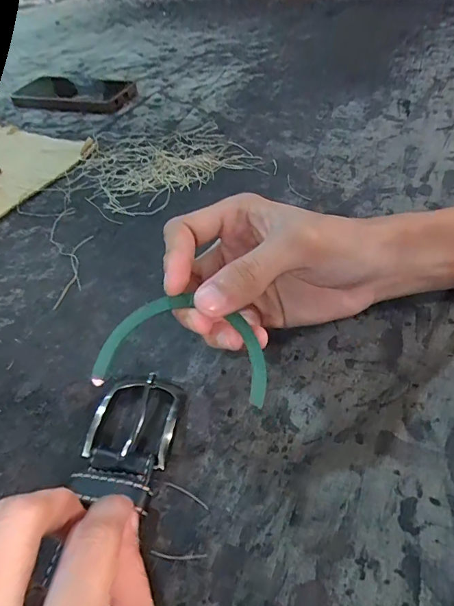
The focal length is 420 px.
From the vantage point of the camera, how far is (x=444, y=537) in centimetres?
18.2

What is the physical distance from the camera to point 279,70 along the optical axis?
1.904 ft

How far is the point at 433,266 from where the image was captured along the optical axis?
24.2 centimetres

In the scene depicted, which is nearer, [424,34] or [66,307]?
[66,307]

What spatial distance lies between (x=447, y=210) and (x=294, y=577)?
210 millimetres

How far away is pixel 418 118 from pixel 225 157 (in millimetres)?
223

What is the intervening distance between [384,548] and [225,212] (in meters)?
0.174

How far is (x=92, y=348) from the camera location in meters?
0.272

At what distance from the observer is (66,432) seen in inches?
9.09

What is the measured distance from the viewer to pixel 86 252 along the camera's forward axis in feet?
1.118

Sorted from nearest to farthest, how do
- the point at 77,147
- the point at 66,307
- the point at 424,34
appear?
the point at 66,307 < the point at 77,147 < the point at 424,34

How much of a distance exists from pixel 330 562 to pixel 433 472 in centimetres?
6.5

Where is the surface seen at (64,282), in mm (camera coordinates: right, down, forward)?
(-123, -15, 318)

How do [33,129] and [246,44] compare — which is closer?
[33,129]

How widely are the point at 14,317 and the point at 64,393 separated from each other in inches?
3.33

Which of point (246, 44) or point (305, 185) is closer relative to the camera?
point (305, 185)

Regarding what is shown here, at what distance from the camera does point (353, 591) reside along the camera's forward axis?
0.567 ft

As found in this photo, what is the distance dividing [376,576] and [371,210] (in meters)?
0.267

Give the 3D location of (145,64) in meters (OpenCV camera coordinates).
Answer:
(-0.129, -0.379, 0.660)

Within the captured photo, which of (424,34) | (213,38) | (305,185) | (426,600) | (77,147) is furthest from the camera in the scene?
(213,38)

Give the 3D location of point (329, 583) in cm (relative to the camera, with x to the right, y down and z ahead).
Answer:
(4.3, 11.6, 17.5)

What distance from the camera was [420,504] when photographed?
0.191m

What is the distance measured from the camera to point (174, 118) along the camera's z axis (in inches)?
19.87
